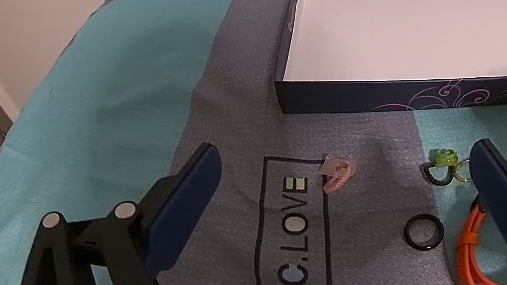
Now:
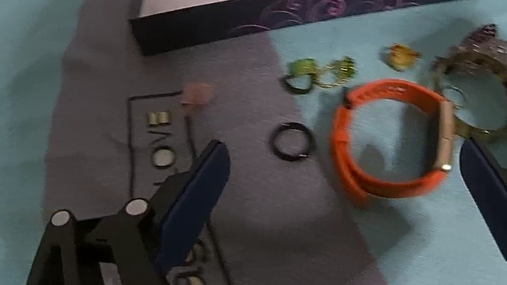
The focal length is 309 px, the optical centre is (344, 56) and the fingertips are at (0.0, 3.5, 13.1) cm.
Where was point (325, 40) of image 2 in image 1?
[466, 129]
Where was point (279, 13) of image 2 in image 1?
[428, 98]
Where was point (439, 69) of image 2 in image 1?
out of view
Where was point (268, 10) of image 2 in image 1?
[418, 94]
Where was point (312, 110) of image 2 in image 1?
[447, 203]
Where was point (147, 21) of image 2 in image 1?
[294, 85]
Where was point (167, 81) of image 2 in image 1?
[306, 146]
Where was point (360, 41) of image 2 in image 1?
[498, 135]
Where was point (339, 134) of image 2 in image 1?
[470, 236]
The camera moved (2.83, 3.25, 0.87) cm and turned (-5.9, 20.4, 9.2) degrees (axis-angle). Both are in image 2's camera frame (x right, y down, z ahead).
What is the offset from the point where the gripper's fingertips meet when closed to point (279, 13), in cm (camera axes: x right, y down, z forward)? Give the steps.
Match in image 1: (428, 98)
Lens distortion: small
Without the rotation = (428, 98) rotated by (5.9, -20.4, -9.2) degrees = (319, 60)
Parallax in y = 60 - 13 = 47 px
Pixels from centre = 60 - 56 = 4 px
Depth = (focal length * move down - pixels from centre * move ahead) / parallax = (309 * 3.25 - 4 * 0.87) / 47 = (1004.25 - 3.48) / 47 = 1000.77 / 47 = 21.3 cm
Right of the camera = (x - centre x) * depth / focal length = (279 - 344) * 21.3 / 309 = -4.5 cm
Down from the camera = (y - centre y) * depth / focal length = (13 - 56) * 21.3 / 309 = -3.0 cm
From the fingertips = (right, down, depth) - fingertips = (-4.5, -3.0, 21.3) - (0.0, 3.5, 13.1) = (-4.5, -6.5, 8.2) cm
Between the fingers? no
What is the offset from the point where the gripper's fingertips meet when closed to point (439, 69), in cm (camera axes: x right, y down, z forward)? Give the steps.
Match in image 1: out of view, so can't triangulate
Depth: about 19.1 cm
Right of the camera = (x - centre x) * depth / focal length = (439 - 344) * 19.1 / 309 = 5.9 cm
Down from the camera = (y - centre y) * depth / focal length = (69 - 56) * 19.1 / 309 = 0.8 cm
From the fingertips = (right, down, depth) - fingertips = (5.9, 0.8, 19.1) - (0.0, 3.5, 13.1) = (5.9, -2.7, 6.0) cm
Between the fingers? no
